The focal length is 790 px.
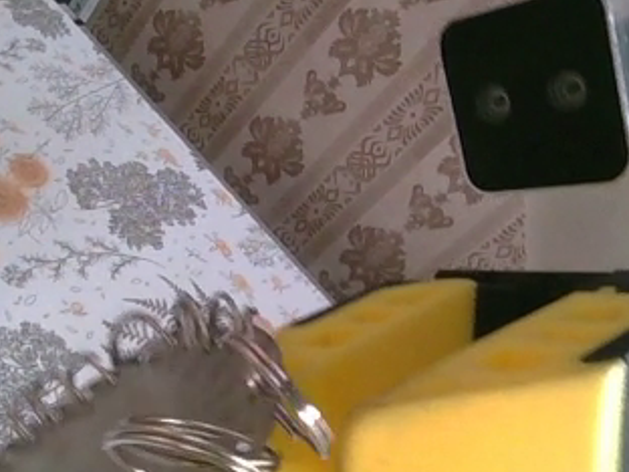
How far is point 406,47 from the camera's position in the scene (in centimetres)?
67.2

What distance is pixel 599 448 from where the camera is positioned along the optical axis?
104mm

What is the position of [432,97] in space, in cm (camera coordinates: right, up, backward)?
(9.9, 11.7, -67.7)

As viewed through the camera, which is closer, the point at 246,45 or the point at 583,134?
the point at 583,134

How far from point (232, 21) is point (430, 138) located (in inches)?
8.42

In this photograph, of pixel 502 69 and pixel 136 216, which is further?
pixel 136 216

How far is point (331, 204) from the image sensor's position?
750 mm

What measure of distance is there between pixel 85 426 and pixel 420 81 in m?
0.398

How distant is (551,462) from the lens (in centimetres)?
10.4

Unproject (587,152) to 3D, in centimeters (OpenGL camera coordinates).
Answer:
(5.8, 1.8, -17.0)

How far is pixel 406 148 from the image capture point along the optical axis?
2.300ft

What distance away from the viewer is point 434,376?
0.376ft

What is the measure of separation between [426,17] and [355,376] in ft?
1.856

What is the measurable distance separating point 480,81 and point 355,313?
0.065 m

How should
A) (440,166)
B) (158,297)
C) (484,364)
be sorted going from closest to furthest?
(484,364), (158,297), (440,166)

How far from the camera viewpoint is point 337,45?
0.697 m

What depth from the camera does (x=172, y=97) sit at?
78.5 cm
